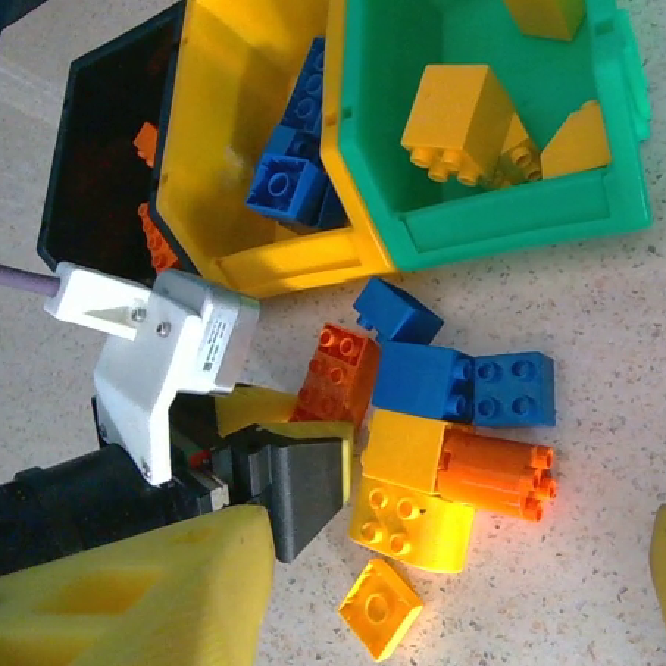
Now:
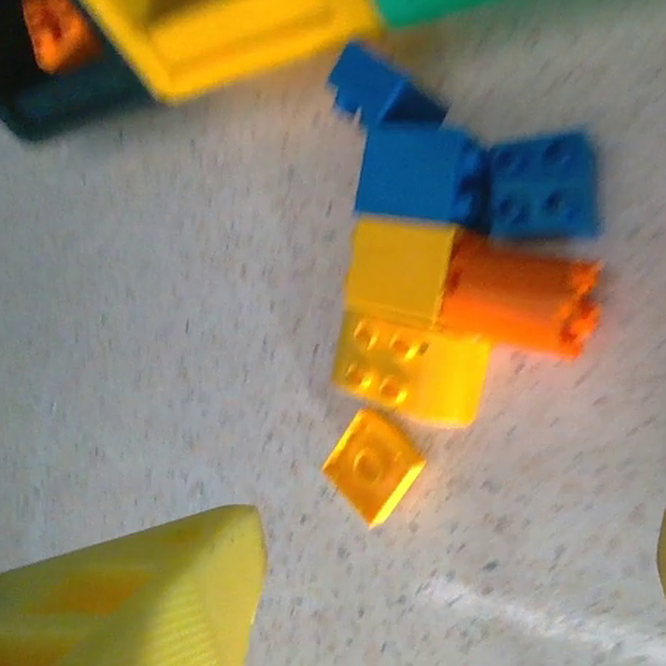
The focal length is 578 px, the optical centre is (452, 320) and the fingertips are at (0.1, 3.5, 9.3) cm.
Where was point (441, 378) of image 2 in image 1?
[437, 535]
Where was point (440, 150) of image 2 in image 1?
[436, 362]
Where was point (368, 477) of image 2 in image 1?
[376, 617]
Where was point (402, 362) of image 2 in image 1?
[406, 520]
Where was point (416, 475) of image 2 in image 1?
[416, 615]
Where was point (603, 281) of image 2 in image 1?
[557, 460]
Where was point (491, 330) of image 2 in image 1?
[474, 497]
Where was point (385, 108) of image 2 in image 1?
[396, 330]
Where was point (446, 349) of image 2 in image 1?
[440, 511]
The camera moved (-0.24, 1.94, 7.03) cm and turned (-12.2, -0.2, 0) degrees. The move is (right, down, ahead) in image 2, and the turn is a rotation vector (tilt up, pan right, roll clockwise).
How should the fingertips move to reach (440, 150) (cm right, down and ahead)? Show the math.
Match in image 1: (436, 362)
Lens distortion: small
Without the rotation = (436, 362) rotated by (12.2, 0.2, 0) degrees = (438, 238)
Parallax in y = 238 − 150 = 88 px
Pixels from centre = 238 − 320 = -82 px
Depth = (focal length × move down − pixels from centre × move ahead) ÷ parallax = (578 × 1.94 − (-82) × 7.03) ÷ 88 = (1121.32 − (-576.46)) ÷ 88 = 1697.78 ÷ 88 = 19.3 cm
Right of the camera = (x − centre x) × depth ÷ focal length = (440 − 452) × 19.3 ÷ 578 = -0.4 cm
Down from the camera = (y − centre y) × depth ÷ focal length = (150 − 320) × 19.3 ÷ 578 = -5.7 cm
From the fingertips = (right, down, depth) − fingertips = (-0.4, -5.7, 19.3) − (0.1, 3.5, 9.3) = (-0.5, -9.2, 10.0) cm
Is that point where the fingertips would close? no
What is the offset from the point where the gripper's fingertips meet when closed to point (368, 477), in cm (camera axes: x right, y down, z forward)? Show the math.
Match in image 1: (376, 617)
Lens distortion: small
Without the rotation = (376, 617) rotated by (12.2, 0.2, 0) degrees = (384, 475)
Parallax in x = 384 − 368 = 16 px
Pixels from centre = 384 − 452 = -68 px
Depth = (focal length × move right − pixels from centre × move ahead) ÷ parallax = (578 × (-0.24) − (-68) × 7.03) ÷ 16 = (-138.72 − (-478.04)) ÷ 16 = 339.32 ÷ 16 = 21.2 cm
Right of the camera = (x − centre x) × depth ÷ focal length = (368 − 452) × 21.2 ÷ 578 = -3.1 cm
Down from the camera = (y − centre y) × depth ÷ focal length = (477 − 320) × 21.2 ÷ 578 = 5.8 cm
From the fingertips = (right, down, depth) − fingertips = (-3.1, 5.8, 21.2) − (0.1, 3.5, 9.3) = (-3.2, 2.3, 11.9) cm
Is that point where the fingertips would close? no
